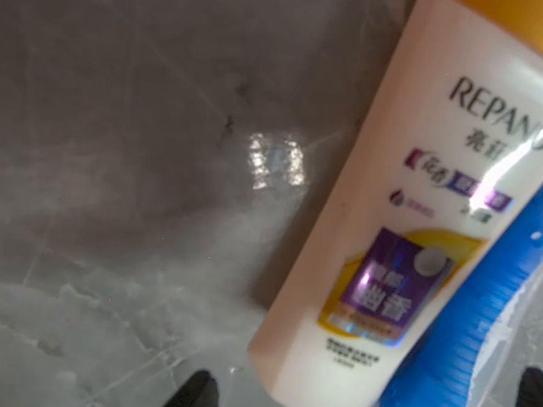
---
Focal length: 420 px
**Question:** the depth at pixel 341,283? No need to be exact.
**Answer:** approximately 94 millimeters

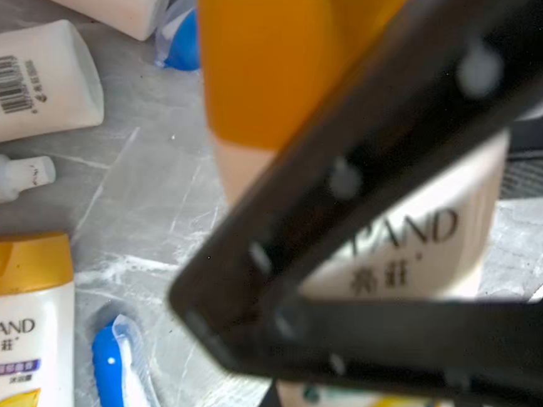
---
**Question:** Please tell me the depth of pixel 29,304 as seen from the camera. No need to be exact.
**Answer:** approximately 193 millimeters

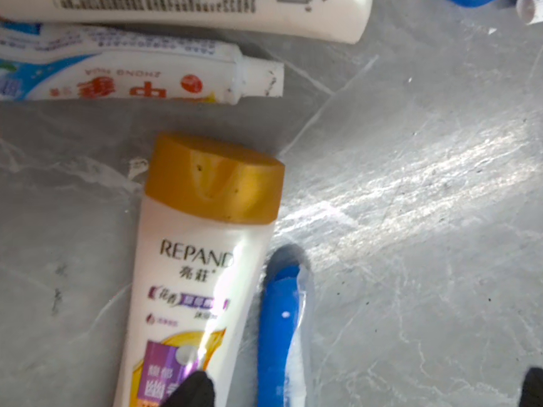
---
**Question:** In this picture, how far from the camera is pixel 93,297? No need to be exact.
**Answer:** approximately 175 millimeters

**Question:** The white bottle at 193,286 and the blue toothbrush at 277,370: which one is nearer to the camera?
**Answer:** the white bottle

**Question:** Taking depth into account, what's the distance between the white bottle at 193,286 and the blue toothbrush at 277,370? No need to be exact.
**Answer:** approximately 52 millimeters

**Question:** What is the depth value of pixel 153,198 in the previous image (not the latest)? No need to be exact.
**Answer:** approximately 215 millimeters

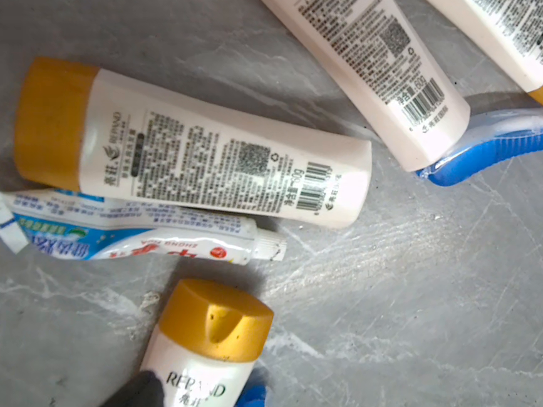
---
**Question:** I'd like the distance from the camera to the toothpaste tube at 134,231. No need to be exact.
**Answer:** approximately 168 millimeters

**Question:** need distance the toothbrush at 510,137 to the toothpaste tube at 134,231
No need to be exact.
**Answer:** approximately 165 millimeters

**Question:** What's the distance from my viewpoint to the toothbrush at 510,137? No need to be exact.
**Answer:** approximately 180 millimeters

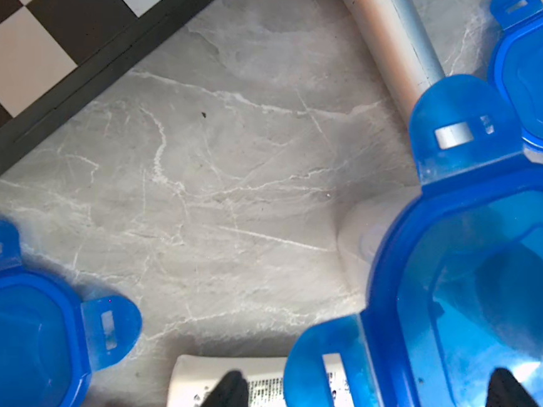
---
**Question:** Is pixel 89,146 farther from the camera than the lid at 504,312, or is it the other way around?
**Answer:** pixel 89,146

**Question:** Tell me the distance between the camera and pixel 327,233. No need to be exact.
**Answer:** approximately 258 millimeters

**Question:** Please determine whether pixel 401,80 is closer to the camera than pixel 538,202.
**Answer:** nope

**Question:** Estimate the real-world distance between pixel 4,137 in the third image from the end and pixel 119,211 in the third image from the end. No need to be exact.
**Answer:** approximately 39 millimeters

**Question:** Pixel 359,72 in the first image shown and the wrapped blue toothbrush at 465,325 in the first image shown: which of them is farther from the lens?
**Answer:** the wrapped blue toothbrush at 465,325 in the first image shown

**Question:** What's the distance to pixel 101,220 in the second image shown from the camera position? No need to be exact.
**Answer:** approximately 214 millimeters

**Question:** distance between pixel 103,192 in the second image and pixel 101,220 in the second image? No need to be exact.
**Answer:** approximately 12 millimeters

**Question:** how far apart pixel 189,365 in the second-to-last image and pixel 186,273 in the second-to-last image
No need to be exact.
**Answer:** approximately 34 millimeters

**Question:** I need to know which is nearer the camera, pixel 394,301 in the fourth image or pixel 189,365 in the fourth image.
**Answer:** pixel 189,365 in the fourth image

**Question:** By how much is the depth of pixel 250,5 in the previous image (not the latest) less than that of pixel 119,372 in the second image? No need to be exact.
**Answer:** 44 millimeters

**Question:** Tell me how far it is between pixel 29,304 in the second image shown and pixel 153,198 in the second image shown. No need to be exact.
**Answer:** approximately 58 millimeters

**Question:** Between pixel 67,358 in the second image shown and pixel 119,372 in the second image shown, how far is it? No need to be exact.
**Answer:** approximately 21 millimeters

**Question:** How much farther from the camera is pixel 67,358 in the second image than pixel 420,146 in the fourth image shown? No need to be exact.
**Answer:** 37 millimeters

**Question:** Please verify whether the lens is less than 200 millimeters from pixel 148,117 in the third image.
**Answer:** yep

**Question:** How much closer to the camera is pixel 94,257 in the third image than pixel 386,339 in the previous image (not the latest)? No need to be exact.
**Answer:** 52 millimeters

